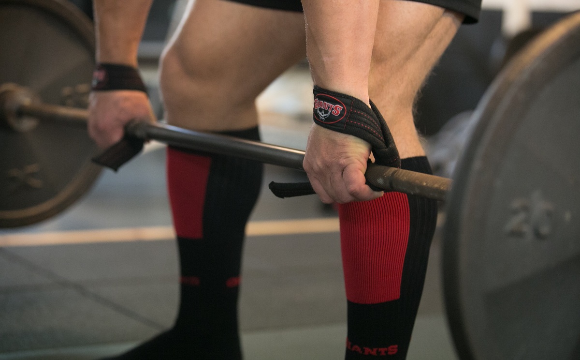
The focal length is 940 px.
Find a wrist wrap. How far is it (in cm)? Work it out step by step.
Location: (346, 124)
Edges: (269, 187), (377, 111)
Span in pixels = √((377 - 269)² + (187 - 111)²) = 132 px
True span ≈ 17.5 cm
Depth = focal length · true span / span in pixels = 940 · 17.5 / 132 = 124.6 cm
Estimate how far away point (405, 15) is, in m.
1.318
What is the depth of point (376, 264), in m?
1.352
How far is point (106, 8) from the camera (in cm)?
164.8
